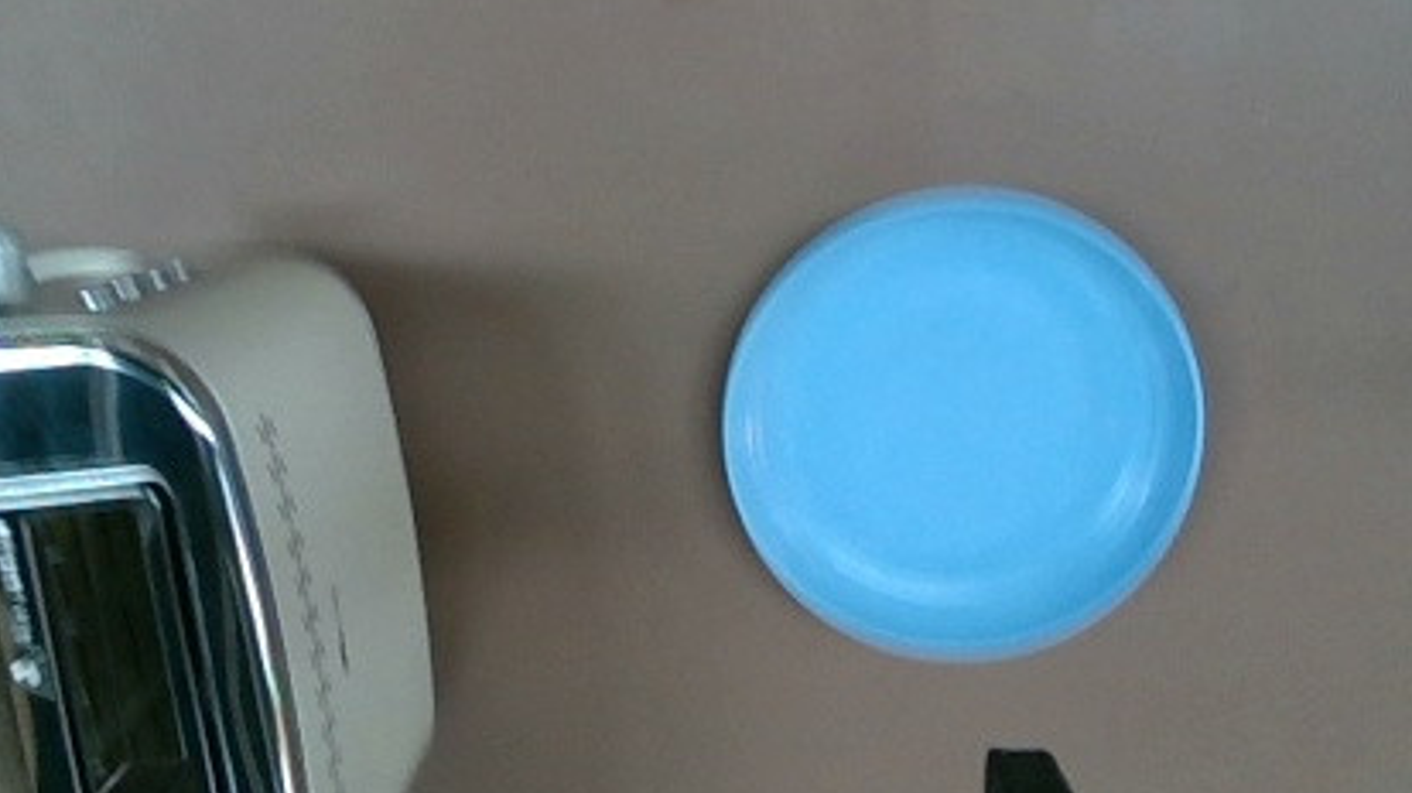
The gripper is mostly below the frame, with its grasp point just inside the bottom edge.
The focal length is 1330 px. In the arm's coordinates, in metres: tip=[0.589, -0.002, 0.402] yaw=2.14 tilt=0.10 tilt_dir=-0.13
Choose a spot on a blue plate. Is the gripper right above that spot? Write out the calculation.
Blue plate: at (965, 401)
Spot straight below the gripper: (720, 267)
Offset right in the picture ≈ 0.104 m
Offset up in the picture ≈ -0.058 m
Picture right, in the arm's axes = (cos(yaw), sin(yaw)) = (cos(2.14), sin(2.14)) = (-0.539, 0.842)
Picture up, in the arm's axes = (-sin(yaw), cos(yaw)) = (-0.842, -0.539)
Move = offset right × picture right + offset up × picture up = 0.104 × (-0.539, 0.842) + (-0.058) × (-0.842, -0.539) = (-0.007, 0.119) m
New position = tip + move = (0.589, -0.002) + (-0.007, 0.119) = (0.582, 0.117) m
Distance to move = √((-0.007)² + 0.119²) = 0.119 m
Lined up (within 0.02 m)? 0.119 ≥ 0.02, so no
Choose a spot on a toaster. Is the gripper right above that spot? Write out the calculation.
Toaster: at (162, 459)
Spot straight below the gripper: (720, 267)
Offset right in the picture ≈ -0.164 m
Offset up in the picture ≈ -0.028 m
Picture right, in the arm's axes = (cos(yaw), sin(yaw)) = (cos(2.14), sin(2.14)) = (-0.539, 0.842)
Picture up, in the arm's axes = (-sin(yaw), cos(yaw)) = (-0.842, -0.539)
Move = offset right × picture right + offset up × picture up = -0.164 × (-0.539, 0.842) + (-0.028) × (-0.842, -0.539) = (0.112, -0.123) m
New position = tip + move = (0.589, -0.002) + (0.112, -0.123) = (0.701, -0.125) m
Distance to move = √(0.112² + (-0.123)²) = 0.166 m
Lined up (within 0.02 m)? 0.166 ≥ 0.02, so no
